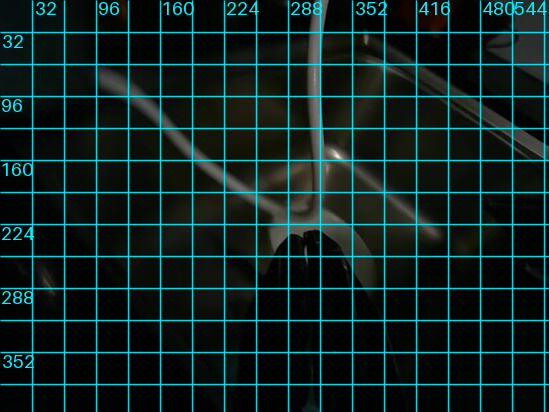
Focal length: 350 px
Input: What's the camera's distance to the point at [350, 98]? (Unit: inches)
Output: From the lens, the point at [350, 98] is about 21.5in away.
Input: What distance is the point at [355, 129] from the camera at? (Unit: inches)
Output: The distance from the camera to the point at [355, 129] comes out to 22.8in.
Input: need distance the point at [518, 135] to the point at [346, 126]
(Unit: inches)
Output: The point at [518, 135] and the point at [346, 126] sit about 9.6in from each other.
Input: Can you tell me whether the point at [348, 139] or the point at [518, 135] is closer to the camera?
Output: From the camera's viewpoint, the closer of the point at [348, 139] and the point at [518, 135] is the point at [518, 135].
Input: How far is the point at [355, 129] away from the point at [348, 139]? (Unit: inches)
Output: Between the point at [355, 129] and the point at [348, 139], the distance is 0.8in.
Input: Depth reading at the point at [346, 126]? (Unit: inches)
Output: From the viewpoint of this photo, the point at [346, 126] is 22.8in away.
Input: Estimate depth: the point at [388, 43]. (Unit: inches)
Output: Measured from the camera, the point at [388, 43] is 21.5in away.
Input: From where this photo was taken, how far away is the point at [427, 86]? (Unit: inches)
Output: The range from the camera to the point at [427, 86] is 20.6in.
